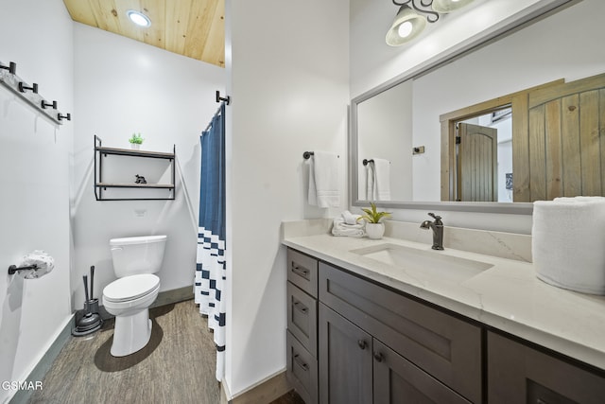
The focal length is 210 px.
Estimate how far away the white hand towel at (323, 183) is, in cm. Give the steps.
Edge pixels: (324, 151), (324, 208)
Actual span: about 36.2 cm
Span in the image = 208 - 151 = 57 px
Distance from the camera = focal length * actual span / span in the image = 210 * 36.2 / 57 = 133.4 cm
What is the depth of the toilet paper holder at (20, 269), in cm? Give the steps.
Edge pixels: (7, 270), (37, 266)
Actual span: about 15.2 cm
Span in the image = sqrt((37 - 7)^2 + (270 - 266)^2) = 30 px
Distance from the camera = focal length * actual span / span in the image = 210 * 15.2 / 30 = 106.4 cm
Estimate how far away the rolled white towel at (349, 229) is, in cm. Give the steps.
Edge pixels: (331, 226), (364, 229)
Actual span: about 21.2 cm
Span in the image = sqrt((364 - 331)^2 + (229 - 226)^2) = 33 px
Distance from the camera = focal length * actual span / span in the image = 210 * 21.2 / 33 = 134.9 cm
